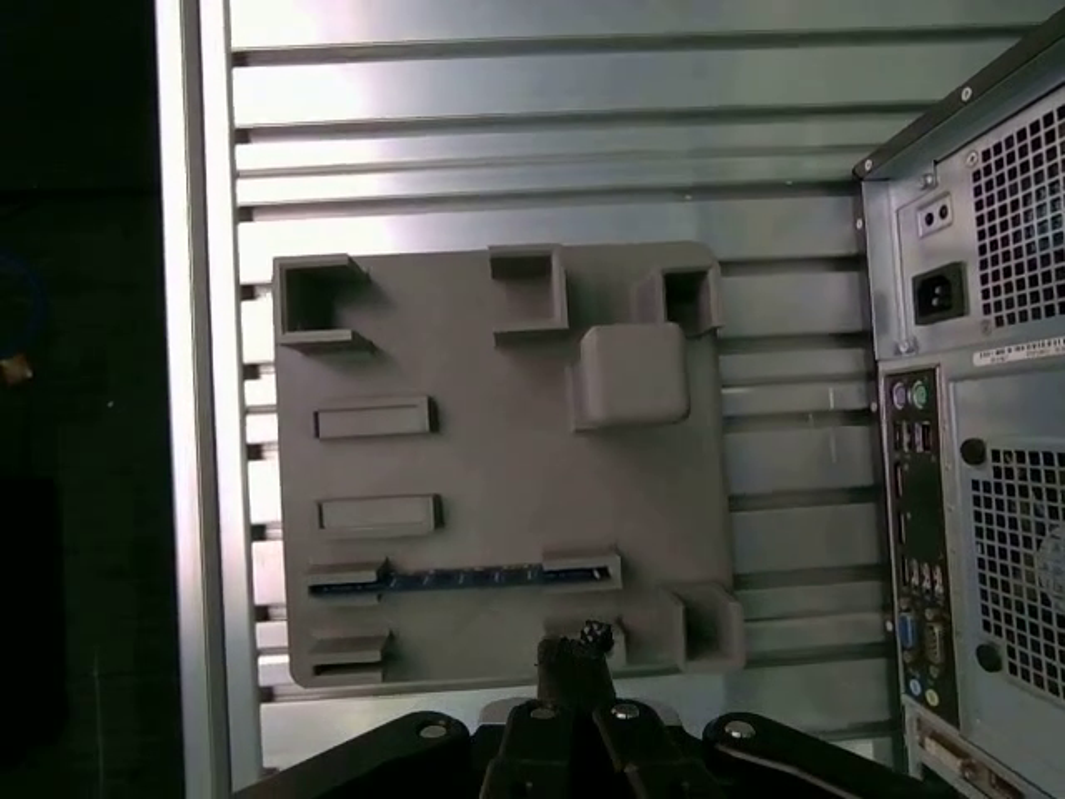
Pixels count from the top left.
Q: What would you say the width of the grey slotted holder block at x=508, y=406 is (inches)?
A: 8.4 inches
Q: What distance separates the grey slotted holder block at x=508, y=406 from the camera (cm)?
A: 32.2 centimeters
